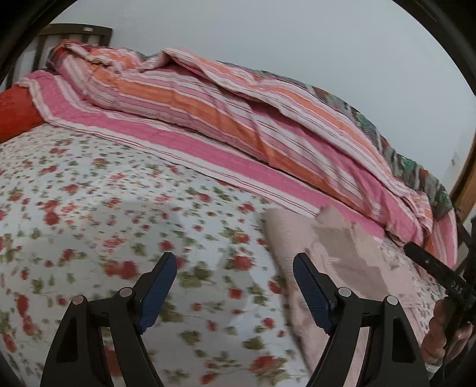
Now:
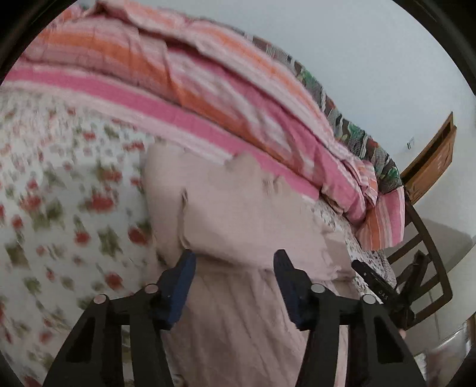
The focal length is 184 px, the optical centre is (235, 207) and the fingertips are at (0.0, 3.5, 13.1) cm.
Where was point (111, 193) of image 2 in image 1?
[246, 253]
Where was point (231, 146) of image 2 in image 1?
[316, 200]
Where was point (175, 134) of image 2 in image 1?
[271, 193]
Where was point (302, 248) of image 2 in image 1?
[378, 284]
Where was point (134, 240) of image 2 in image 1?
[274, 292]
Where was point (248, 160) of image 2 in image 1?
[333, 213]
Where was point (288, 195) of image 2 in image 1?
[364, 239]
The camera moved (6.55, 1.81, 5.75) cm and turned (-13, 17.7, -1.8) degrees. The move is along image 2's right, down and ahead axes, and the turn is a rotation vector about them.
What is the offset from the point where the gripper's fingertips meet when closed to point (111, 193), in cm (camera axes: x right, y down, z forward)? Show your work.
Match in image 1: (246, 253)
Lens distortion: too large to triangulate
Estimated depth ≈ 14.3 cm
Right of the camera ≈ -11.6 cm
Down from the camera ≈ -1.3 cm
Offset = (right, down, depth) - fingertips = (-11.6, -1.3, 14.3) - (0.0, 3.5, 13.1) = (-11.6, -4.8, 1.2) cm
Is that point where the fingertips would close? no
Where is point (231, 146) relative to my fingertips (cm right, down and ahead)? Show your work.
Match in image 1: (316, 200)
Lens distortion: too large to triangulate
Estimated depth ≈ 34.3 cm
Right of the camera ≈ -0.8 cm
Down from the camera ≈ -11.9 cm
Offset = (right, down, depth) - fingertips = (-0.8, -11.9, 34.3) - (0.0, 3.5, 13.1) = (-0.8, -15.4, 21.2) cm
Is that point where the fingertips would close? no
